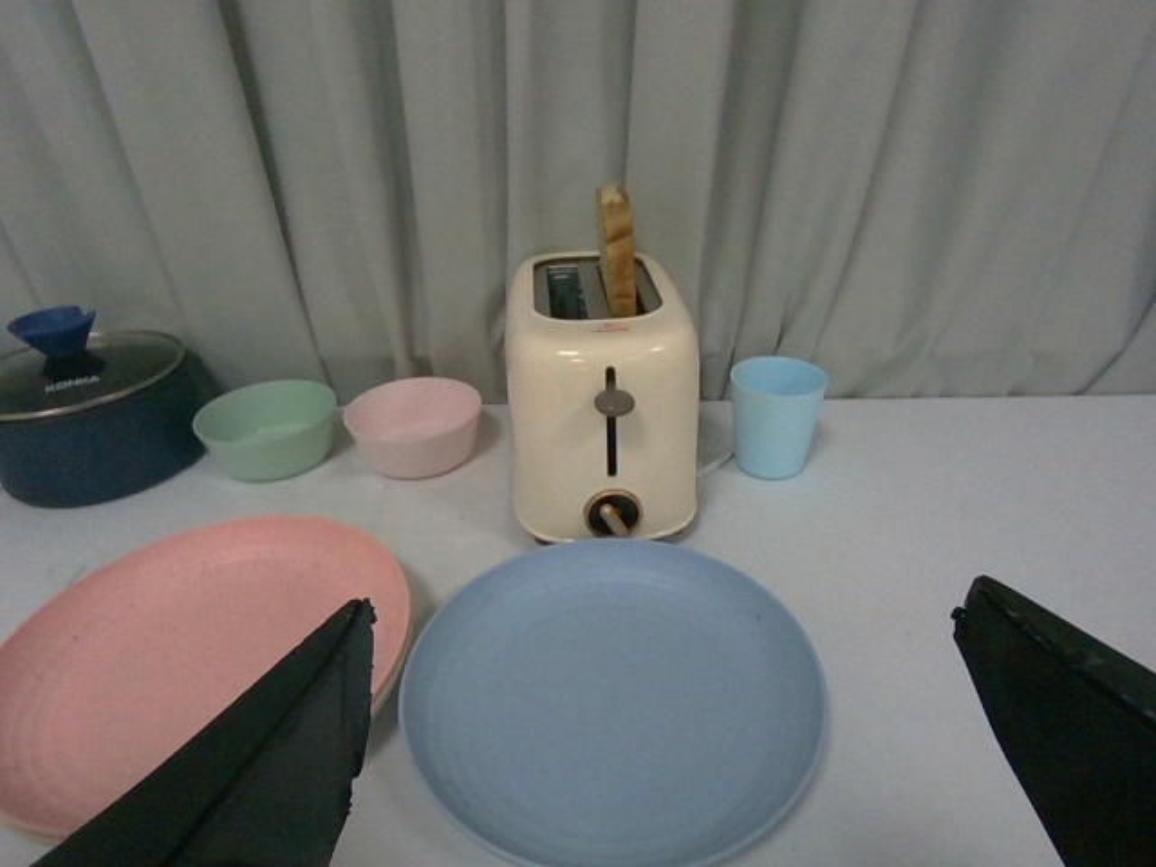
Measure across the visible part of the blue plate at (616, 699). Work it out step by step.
Actual size ≈ 22.0 cm
Edges: (400, 703), (824, 703)
Size in pixels = 824 − 400 = 424 px
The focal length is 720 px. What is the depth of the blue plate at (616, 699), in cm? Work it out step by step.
Depth = focal length × actual size ÷ size in pixels = 720 × 22.0 ÷ 424 = 37.4 cm
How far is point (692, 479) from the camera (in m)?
0.503
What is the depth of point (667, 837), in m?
0.327
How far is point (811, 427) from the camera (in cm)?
57.2
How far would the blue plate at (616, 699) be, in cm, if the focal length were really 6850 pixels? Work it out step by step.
Depth = focal length × actual size ÷ size in pixels = 6850 × 22.0 ÷ 424 = 355.4 cm
